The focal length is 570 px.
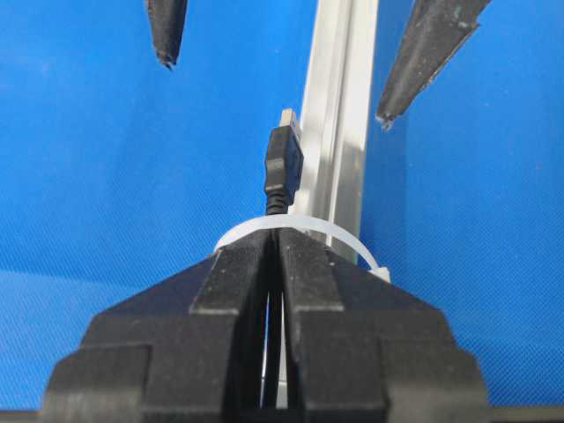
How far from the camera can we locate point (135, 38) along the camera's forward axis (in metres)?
0.304

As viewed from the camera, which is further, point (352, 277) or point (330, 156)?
point (330, 156)

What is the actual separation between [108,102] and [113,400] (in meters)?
0.241

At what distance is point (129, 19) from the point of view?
31.0 cm

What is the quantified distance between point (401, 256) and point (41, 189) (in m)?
0.164

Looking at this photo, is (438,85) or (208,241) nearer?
(208,241)

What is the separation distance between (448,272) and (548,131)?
9.5cm

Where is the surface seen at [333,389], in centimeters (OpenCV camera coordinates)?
(0.7, 2.0, 6.9)

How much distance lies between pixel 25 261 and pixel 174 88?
0.110 m

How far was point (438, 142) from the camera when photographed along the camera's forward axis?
0.274 metres

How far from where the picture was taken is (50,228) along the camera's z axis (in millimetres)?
251

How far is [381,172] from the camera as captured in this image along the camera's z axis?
266mm

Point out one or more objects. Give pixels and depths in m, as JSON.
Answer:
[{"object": "plug", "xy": [284, 168], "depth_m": 0.168}]

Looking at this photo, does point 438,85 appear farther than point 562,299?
Yes

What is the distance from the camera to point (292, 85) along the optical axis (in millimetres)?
290

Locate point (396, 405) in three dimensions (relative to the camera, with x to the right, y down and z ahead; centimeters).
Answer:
(1.4, 2.2, 6.7)

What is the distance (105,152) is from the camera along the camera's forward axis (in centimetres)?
27.1

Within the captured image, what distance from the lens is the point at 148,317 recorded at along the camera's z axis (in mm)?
80
